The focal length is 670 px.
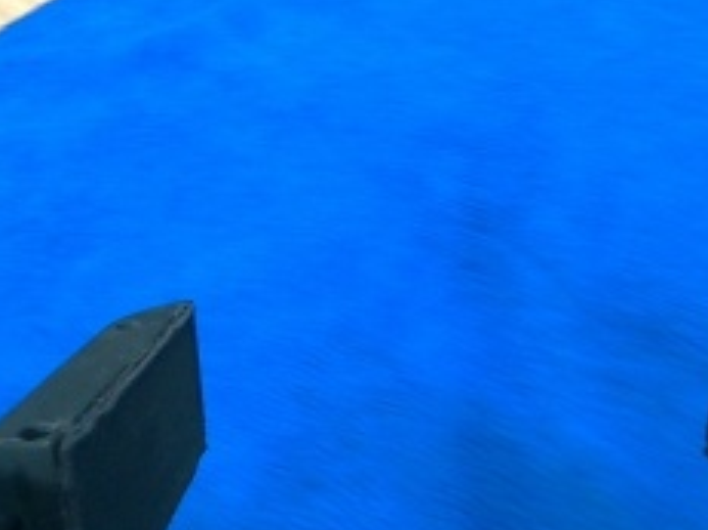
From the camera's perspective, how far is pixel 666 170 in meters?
0.175

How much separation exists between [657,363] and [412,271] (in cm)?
6.1

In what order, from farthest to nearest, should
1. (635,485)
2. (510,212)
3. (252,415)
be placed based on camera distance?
(510,212)
(252,415)
(635,485)

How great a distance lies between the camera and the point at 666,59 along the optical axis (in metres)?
0.198

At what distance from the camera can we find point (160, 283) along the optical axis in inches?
6.91

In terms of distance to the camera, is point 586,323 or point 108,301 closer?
point 586,323

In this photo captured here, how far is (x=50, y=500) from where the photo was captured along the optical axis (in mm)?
64

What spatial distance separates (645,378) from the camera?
143 mm

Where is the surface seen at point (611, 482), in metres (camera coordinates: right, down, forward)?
(0.053, 0.045, 0.131)

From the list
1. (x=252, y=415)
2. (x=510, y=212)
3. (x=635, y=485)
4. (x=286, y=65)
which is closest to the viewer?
(x=635, y=485)

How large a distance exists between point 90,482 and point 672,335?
0.128 m

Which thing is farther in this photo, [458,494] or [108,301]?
[108,301]

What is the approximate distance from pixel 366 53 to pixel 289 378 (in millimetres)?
114

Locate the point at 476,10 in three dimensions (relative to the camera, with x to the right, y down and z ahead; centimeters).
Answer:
(4.1, -8.5, 22.3)

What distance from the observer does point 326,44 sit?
8.73 inches

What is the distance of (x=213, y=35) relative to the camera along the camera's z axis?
0.233m

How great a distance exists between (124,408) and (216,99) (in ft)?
0.509

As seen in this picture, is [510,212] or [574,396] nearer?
[574,396]

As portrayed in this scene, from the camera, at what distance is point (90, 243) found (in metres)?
0.187

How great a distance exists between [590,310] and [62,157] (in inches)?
6.25

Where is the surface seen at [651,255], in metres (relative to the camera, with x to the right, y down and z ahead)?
(0.074, -0.002, 0.160)

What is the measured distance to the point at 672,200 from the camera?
0.168 meters

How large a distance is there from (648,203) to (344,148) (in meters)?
0.085
